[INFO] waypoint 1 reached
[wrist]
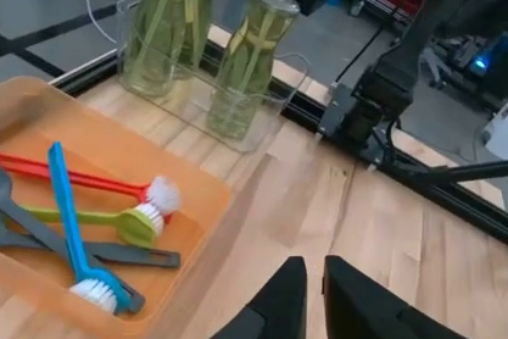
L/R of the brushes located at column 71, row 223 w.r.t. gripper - Left.
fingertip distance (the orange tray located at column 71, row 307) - 270 mm.
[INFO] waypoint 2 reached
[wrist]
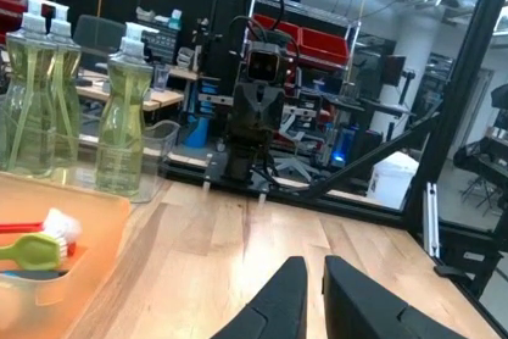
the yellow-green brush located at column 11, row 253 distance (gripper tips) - 380 mm.
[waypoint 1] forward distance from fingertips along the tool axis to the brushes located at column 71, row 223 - 235 mm.
